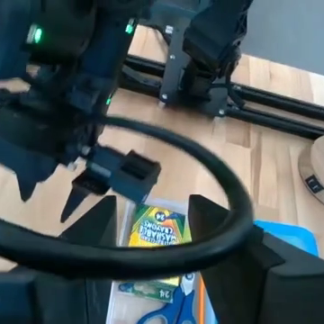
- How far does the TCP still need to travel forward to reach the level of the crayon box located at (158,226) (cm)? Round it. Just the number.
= 24
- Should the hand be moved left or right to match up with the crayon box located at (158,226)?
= right
